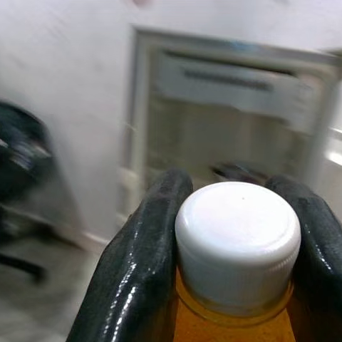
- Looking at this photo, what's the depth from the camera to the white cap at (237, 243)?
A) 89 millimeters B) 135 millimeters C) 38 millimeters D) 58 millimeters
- D) 58 millimeters
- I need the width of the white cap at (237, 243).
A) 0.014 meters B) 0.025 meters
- B) 0.025 meters
